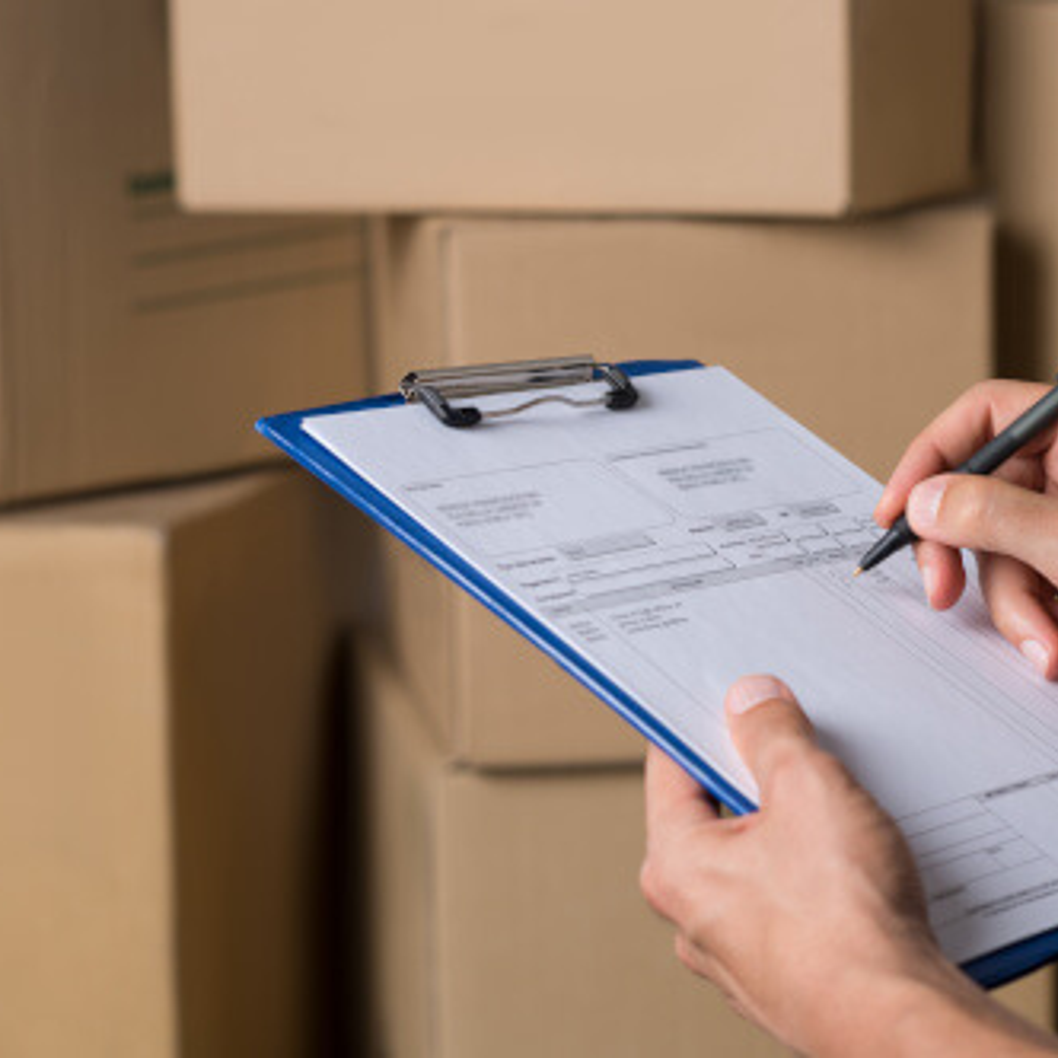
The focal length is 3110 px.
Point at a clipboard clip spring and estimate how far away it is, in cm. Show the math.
Pixel: (514, 380)
Edges: (399, 393), (635, 387)
Span in the image = √((635 − 399)² + (393 − 387)²) = 236 px
Real span ≈ 8.2 cm
Depth = focal length × real span ÷ span in the image = 3110 × 8.2 ÷ 236 = 108.1 cm
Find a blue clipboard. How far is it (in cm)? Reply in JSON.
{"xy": [667, 744], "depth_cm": 94.9}
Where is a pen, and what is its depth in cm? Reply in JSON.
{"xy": [1043, 409], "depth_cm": 108.9}
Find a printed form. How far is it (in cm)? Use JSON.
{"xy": [862, 654], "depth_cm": 101.3}
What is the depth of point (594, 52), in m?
1.45
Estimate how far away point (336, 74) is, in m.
1.48
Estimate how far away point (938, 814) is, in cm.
95.6
